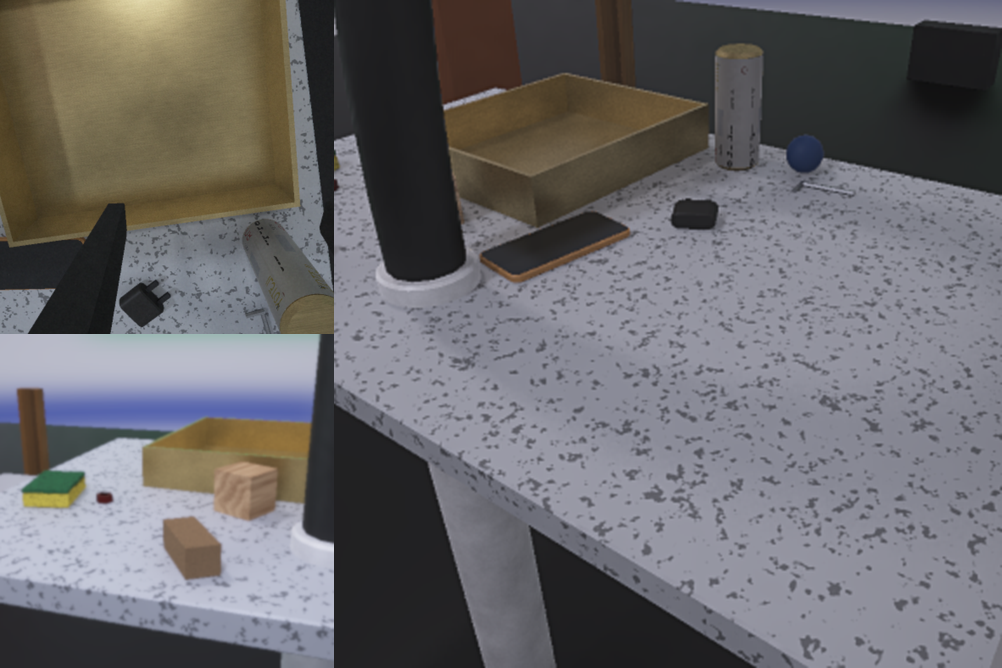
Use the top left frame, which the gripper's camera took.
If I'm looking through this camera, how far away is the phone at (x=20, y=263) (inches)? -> approximately 14.1 in
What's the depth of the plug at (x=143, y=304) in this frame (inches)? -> approximately 14.1 in
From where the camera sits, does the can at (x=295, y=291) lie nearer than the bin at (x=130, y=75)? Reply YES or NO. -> YES
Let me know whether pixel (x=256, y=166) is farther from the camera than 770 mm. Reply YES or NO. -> NO
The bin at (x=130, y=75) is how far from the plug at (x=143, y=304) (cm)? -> approximately 26.6 cm
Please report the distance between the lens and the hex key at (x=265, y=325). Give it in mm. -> approximately 378 mm
